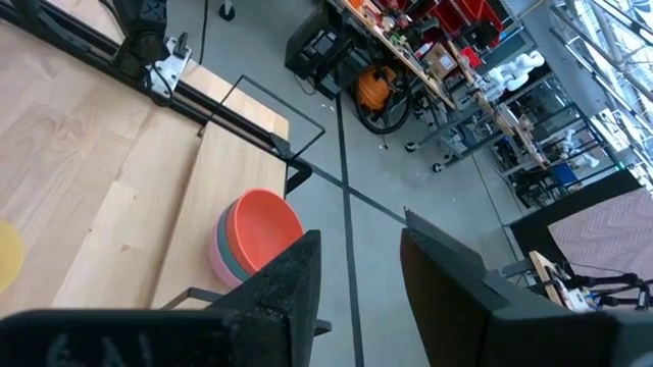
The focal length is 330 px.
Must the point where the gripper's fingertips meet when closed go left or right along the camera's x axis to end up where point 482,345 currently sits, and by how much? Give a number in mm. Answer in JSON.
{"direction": "right", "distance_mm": 18}

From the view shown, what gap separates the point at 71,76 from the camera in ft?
1.820

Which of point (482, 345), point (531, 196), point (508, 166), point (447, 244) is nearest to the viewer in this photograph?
point (482, 345)

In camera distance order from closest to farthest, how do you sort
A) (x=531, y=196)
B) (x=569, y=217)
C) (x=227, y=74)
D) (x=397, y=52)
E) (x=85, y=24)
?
1. (x=85, y=24)
2. (x=227, y=74)
3. (x=397, y=52)
4. (x=569, y=217)
5. (x=531, y=196)

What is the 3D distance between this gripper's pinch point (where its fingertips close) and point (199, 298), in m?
0.288

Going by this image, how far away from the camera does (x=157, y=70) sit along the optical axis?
0.650 metres

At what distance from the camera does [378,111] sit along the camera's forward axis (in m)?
3.499

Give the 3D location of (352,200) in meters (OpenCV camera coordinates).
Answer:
(0.195, 0.109, 2.537)

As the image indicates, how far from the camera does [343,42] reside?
2766 millimetres

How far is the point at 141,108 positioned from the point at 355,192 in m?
2.101

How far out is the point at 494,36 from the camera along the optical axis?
3967 mm

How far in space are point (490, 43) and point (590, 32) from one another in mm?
1732

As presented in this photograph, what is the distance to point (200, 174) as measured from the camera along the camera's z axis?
589 millimetres

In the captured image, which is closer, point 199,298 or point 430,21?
point 199,298

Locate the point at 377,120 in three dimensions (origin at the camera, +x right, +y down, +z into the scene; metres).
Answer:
(0.532, -0.695, 3.517)

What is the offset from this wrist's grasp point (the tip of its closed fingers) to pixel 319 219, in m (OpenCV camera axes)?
(-0.057, 0.202, 2.060)

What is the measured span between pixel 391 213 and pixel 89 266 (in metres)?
2.550

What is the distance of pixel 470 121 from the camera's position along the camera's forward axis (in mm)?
3953

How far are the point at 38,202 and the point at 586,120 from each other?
569.9 centimetres

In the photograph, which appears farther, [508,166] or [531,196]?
[508,166]

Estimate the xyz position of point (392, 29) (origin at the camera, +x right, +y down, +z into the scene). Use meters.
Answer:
(0.603, -1.452, 3.037)

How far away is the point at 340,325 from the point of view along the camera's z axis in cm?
182.7

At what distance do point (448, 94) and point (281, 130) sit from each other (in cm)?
310.2

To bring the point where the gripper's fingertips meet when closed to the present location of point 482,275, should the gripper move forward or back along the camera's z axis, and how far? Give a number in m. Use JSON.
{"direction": "back", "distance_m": 0.037}

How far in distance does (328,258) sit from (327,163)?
2.705 ft

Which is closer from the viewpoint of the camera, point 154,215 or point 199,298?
point 199,298

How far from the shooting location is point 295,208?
207.5cm
